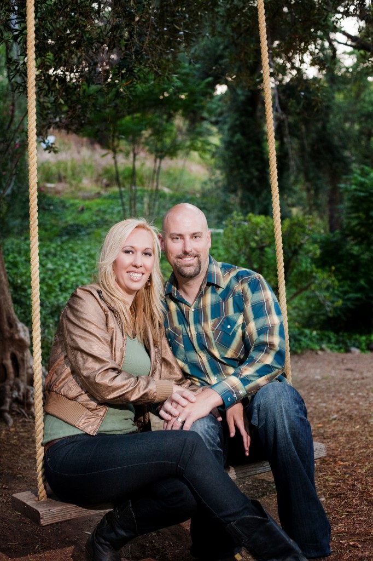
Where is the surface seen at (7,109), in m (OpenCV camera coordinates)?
(-2.83, -2.70, 8.92)

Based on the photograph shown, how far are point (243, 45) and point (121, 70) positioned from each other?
1.30 metres

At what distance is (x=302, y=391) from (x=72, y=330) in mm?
4012

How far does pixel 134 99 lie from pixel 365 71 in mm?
6691

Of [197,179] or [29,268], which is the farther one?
[197,179]

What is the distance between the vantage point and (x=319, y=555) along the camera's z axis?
219 centimetres

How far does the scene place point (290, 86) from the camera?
9.84 meters

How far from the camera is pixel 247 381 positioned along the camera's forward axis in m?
2.38

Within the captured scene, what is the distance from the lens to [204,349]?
260cm

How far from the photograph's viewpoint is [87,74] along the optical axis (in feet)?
11.6

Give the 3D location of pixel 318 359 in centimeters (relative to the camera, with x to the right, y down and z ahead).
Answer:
(172, 103, 732)

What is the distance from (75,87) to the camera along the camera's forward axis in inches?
147

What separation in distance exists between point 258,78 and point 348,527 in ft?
10.7

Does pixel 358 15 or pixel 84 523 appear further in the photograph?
pixel 358 15

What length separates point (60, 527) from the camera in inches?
118

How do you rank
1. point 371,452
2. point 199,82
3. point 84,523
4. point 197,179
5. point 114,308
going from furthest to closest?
1. point 197,179
2. point 199,82
3. point 371,452
4. point 84,523
5. point 114,308

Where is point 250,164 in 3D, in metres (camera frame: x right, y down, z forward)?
(1.24, -2.23, 10.89)

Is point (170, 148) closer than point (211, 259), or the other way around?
point (211, 259)

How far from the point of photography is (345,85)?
37.0 feet

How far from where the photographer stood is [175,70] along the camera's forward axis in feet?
13.8

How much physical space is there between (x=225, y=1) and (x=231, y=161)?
275 inches

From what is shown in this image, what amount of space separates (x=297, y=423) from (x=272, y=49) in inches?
110

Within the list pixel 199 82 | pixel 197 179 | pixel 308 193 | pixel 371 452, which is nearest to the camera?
pixel 371 452
